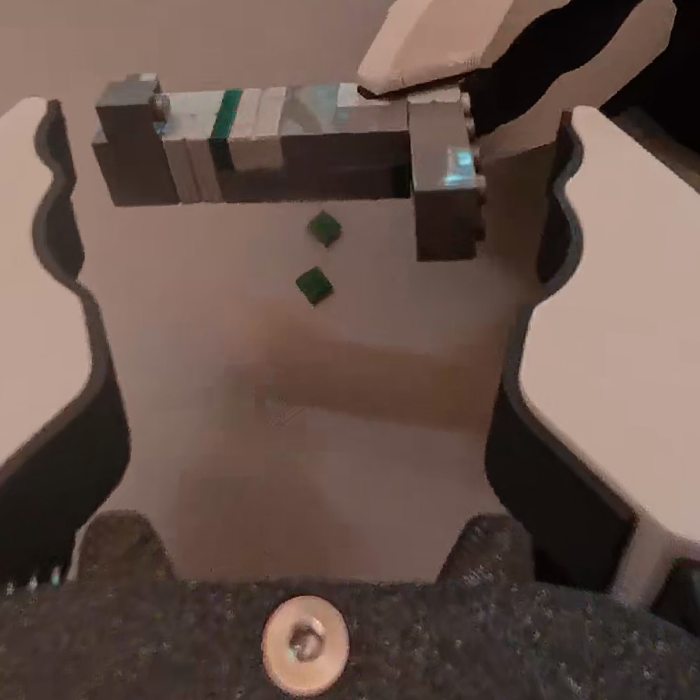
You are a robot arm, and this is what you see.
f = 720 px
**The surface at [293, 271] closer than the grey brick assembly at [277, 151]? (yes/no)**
no

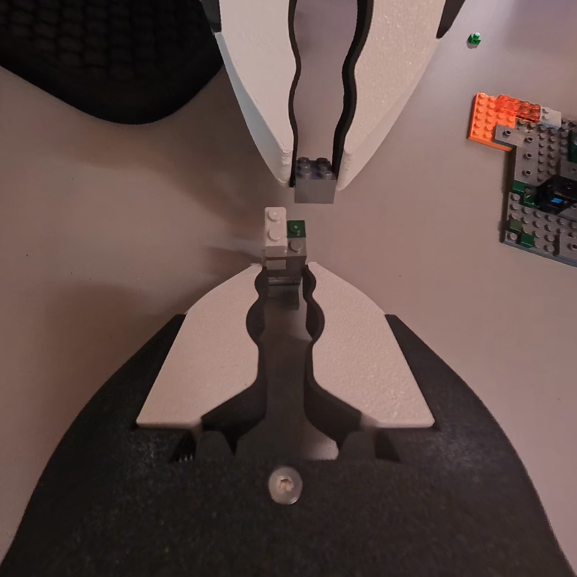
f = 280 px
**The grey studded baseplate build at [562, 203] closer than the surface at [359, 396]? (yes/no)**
no

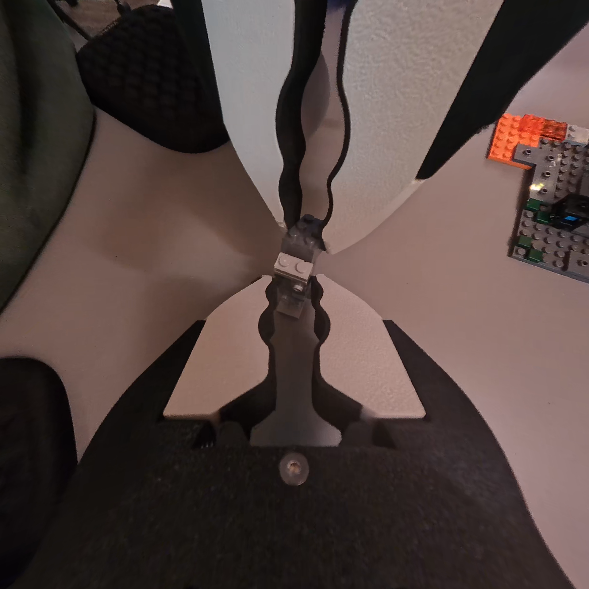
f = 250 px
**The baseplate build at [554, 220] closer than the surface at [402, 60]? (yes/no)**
no

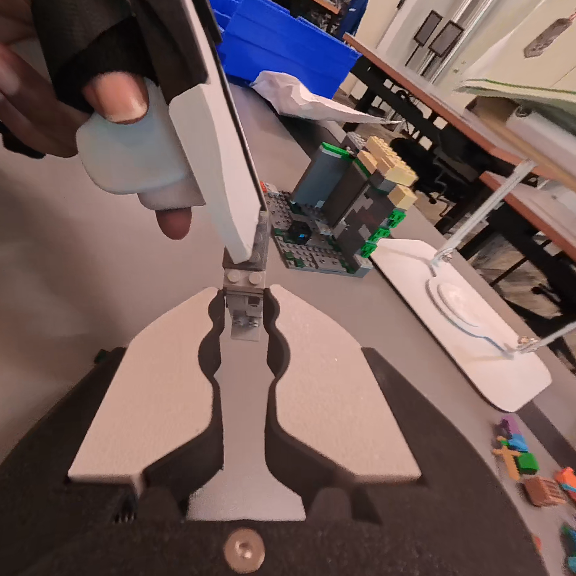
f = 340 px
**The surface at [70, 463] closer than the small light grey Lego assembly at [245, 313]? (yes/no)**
yes

